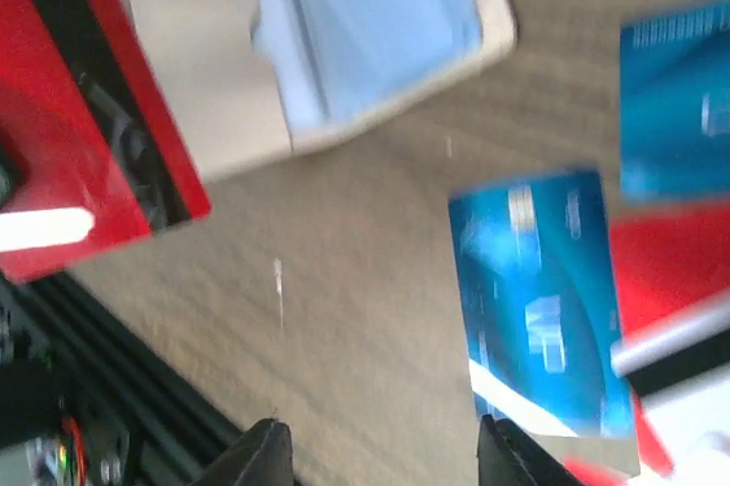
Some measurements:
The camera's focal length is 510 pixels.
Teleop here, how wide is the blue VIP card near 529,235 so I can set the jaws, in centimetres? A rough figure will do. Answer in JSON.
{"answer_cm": 5}
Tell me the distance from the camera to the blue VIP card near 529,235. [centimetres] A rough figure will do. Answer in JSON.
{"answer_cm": 17}
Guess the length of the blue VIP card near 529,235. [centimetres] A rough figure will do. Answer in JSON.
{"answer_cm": 9}
